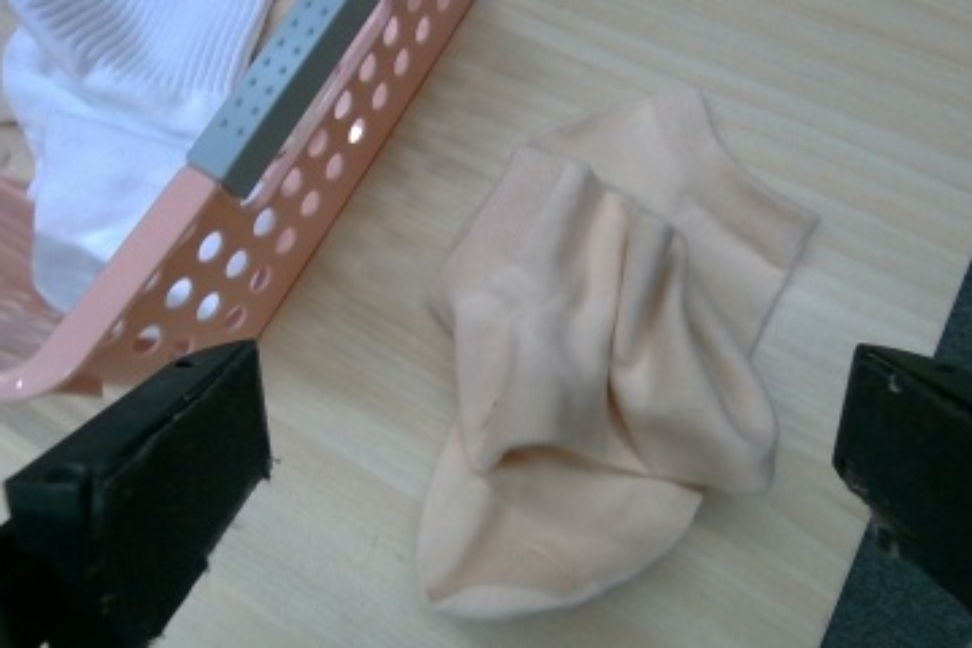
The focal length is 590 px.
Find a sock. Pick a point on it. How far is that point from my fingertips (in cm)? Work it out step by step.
Where the fingertips would meet: at (541, 368), depth: about 11.2 cm
Sock: at (608, 352), depth: about 17.6 cm
Forward = object depth - fingertip depth = 17.6 - 11.2 = 6.4 cm
Right of the fingertips: about 2.5 cm
Down from the fingertips: about 0.0 cm
Straight-line distance = sqrt(forward^2 + right^2 + down^2) = sqrt(6.4^2 + 2.5^2 + 0.0^2) = 6.9 cm
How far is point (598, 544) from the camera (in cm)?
18.0
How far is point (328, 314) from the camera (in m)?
0.210
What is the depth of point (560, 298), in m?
0.177
